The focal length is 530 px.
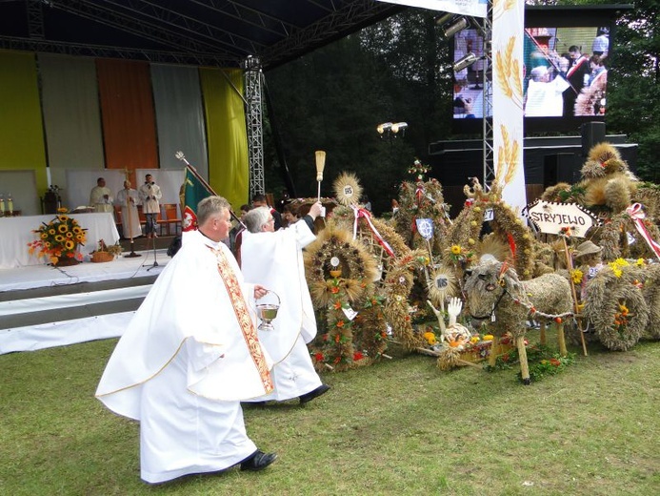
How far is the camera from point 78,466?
3680 mm

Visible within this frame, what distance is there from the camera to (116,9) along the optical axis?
39.5 ft

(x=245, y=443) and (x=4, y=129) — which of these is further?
(x=4, y=129)

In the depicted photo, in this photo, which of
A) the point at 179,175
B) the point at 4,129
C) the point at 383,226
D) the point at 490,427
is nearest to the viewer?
the point at 490,427

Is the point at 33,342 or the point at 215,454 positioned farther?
the point at 33,342

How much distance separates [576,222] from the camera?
19.4 feet

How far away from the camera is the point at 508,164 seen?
855cm

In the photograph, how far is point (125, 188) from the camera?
12.5 metres

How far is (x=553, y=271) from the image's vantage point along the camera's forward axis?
6.58 metres

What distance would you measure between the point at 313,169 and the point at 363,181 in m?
2.04

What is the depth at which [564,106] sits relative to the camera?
52.9 feet

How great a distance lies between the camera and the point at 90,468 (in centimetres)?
365

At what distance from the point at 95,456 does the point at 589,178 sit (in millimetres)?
7161

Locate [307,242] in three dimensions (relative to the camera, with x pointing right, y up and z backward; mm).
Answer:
(-194, 44, -4539)

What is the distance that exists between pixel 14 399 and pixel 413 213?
5522mm

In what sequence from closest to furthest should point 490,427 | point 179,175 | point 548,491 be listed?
1. point 548,491
2. point 490,427
3. point 179,175

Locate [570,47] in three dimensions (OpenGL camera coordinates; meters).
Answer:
(7.19, 6.01, -16.03)

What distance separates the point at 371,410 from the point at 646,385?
2420 millimetres

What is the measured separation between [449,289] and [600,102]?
13.6 meters

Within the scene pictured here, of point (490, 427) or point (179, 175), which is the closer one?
point (490, 427)

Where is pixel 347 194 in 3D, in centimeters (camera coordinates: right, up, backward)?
(22, 68, -672)

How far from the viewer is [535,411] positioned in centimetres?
420

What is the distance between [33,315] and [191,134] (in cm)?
974
